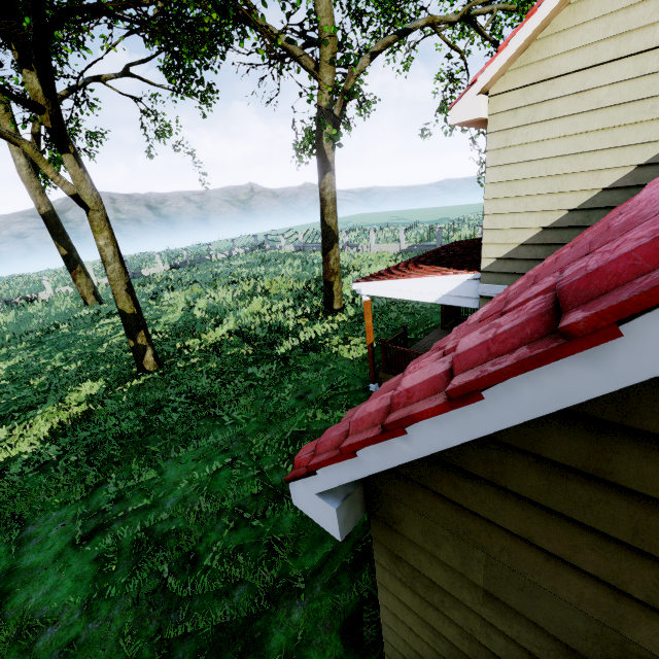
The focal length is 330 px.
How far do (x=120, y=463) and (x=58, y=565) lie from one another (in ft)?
7.89

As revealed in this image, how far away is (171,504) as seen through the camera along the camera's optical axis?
6566 mm

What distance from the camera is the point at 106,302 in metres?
24.3

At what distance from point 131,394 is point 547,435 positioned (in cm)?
1228

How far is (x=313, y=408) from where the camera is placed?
355 inches

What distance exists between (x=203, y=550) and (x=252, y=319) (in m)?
11.5

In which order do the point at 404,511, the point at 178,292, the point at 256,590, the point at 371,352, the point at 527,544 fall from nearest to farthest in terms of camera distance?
the point at 527,544
the point at 404,511
the point at 256,590
the point at 371,352
the point at 178,292

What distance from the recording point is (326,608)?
456 centimetres

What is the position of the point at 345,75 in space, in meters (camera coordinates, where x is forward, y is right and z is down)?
(16.11, 0.78, -12.41)

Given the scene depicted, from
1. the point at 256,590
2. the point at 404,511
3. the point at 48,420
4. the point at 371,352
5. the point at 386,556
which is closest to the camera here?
the point at 404,511

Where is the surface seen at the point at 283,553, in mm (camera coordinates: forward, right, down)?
(5348, -744, 3635)

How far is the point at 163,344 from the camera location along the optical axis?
15.2m

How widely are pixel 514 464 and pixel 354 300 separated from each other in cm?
1625

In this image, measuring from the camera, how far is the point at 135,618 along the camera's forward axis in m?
4.73

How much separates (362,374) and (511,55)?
795 centimetres

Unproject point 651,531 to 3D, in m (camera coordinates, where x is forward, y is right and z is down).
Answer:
(1.16, 1.14, 0.71)

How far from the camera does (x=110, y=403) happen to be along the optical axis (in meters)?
10.6

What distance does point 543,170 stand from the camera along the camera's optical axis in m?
4.99

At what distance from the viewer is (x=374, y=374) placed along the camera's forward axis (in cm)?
927

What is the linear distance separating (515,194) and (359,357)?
700 cm

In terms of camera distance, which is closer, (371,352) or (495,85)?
(495,85)

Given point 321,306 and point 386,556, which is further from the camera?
point 321,306

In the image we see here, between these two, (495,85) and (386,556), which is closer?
(386,556)
